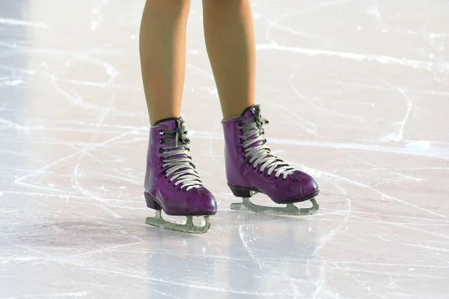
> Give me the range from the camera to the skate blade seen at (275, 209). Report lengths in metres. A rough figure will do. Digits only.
3.0
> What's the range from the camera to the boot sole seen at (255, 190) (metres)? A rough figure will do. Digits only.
3.0
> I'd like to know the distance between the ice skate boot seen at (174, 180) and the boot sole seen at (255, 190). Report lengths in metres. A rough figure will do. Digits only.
0.3
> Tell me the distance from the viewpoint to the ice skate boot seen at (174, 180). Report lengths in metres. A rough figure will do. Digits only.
2.8
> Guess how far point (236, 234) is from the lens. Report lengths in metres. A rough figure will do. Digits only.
2.8
